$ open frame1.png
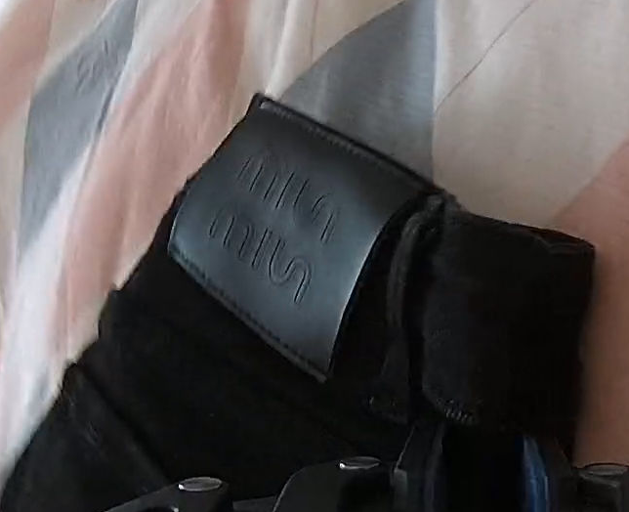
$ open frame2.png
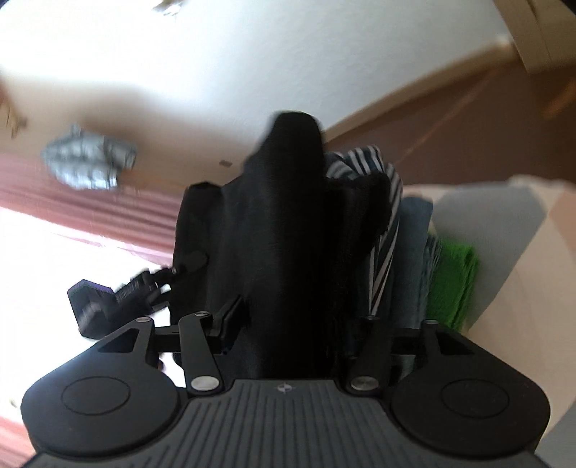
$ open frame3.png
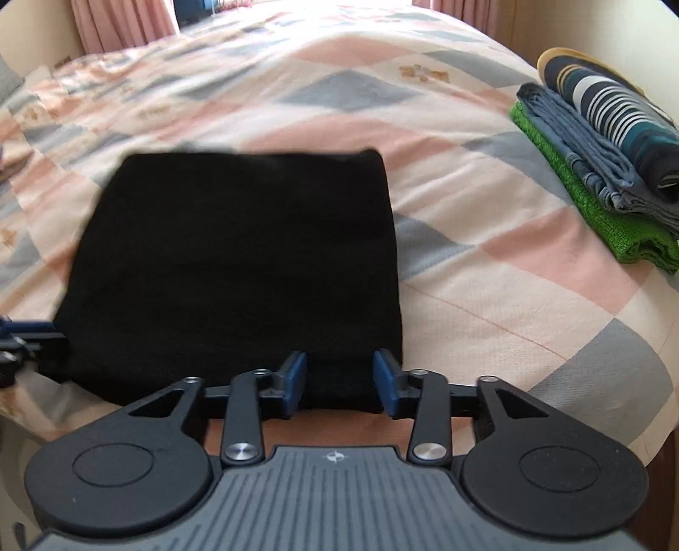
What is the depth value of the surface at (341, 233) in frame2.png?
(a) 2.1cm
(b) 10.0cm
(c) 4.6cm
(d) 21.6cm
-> b
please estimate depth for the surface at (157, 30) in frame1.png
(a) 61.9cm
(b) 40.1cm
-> b
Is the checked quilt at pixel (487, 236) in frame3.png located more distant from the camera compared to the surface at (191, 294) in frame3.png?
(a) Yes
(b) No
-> a
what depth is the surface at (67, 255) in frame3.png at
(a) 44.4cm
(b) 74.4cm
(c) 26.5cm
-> c
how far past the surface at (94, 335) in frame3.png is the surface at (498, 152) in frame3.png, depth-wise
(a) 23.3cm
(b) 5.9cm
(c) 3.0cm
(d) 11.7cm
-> d
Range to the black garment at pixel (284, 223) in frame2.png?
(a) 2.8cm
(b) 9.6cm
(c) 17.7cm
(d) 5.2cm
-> b
